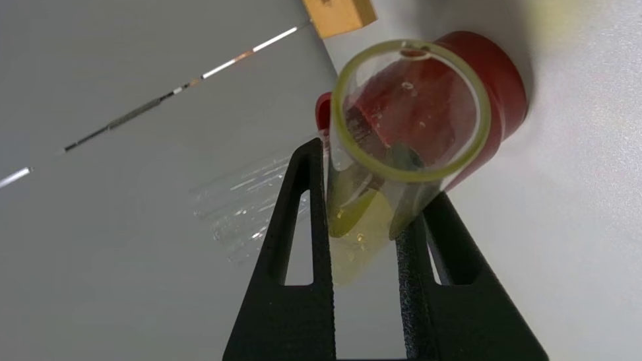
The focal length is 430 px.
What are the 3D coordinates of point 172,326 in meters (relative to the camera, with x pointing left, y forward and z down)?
(0.135, 0.389, 0.132)

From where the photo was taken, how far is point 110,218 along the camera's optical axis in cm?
34.8

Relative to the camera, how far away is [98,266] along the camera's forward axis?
13.86 inches

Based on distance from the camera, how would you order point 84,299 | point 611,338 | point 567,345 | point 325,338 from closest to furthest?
point 325,338, point 611,338, point 567,345, point 84,299

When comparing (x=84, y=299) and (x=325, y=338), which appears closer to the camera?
(x=325, y=338)

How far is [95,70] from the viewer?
0.321 meters

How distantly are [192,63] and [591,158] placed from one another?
29.2cm

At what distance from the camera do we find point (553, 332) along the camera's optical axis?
0.337 meters

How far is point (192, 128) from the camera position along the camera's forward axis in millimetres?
362

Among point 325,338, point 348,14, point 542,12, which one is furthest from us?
point 542,12

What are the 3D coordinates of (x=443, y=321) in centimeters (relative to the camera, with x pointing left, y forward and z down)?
(-2.1, 7.5, 2.5)

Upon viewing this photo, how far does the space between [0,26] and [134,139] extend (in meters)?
0.116

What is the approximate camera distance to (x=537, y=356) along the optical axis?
0.225 feet

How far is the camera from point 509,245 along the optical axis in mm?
321

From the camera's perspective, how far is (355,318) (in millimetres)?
477

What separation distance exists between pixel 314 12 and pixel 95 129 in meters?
0.231

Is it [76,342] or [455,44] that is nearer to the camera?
[455,44]

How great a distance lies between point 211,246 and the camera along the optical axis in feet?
1.280

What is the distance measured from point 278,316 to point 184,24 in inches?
12.64

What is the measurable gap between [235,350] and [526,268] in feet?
0.983

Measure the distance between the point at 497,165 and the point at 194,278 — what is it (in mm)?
274

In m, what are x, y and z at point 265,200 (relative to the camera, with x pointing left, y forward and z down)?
(0.052, 0.404, 0.019)
